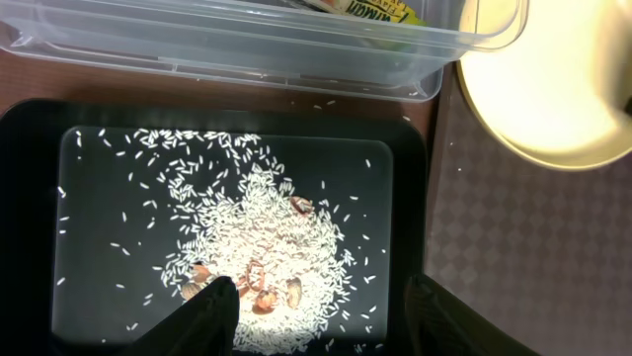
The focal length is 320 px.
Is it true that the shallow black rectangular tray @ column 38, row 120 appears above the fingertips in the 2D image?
yes

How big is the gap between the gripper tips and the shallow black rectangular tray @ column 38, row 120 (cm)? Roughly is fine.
22 centimetres

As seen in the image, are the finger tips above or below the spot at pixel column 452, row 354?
above

